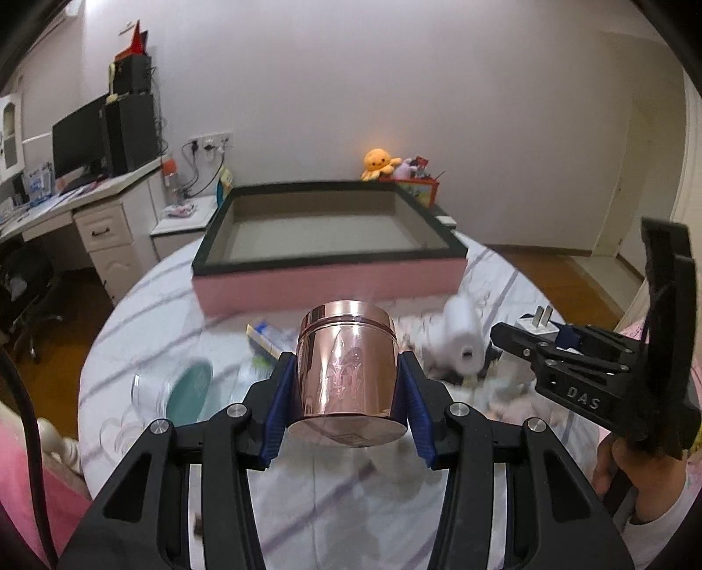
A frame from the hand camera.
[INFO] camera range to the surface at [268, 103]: 104.7 centimetres
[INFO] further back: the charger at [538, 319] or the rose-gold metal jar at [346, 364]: The charger
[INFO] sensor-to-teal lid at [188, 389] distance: 14.7 centimetres
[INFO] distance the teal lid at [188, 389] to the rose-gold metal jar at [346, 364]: 12.5 centimetres
